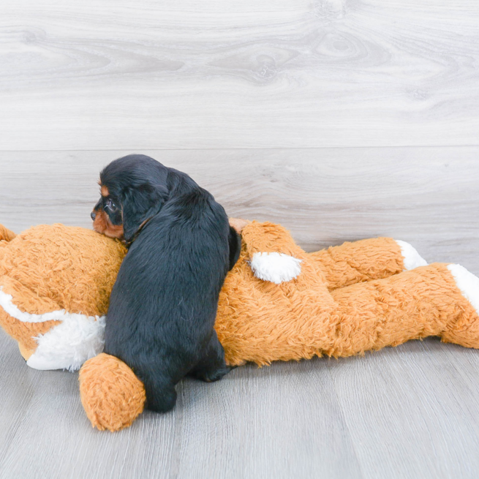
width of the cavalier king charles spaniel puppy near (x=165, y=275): 0.120 meters.
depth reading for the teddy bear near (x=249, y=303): 0.747 meters.
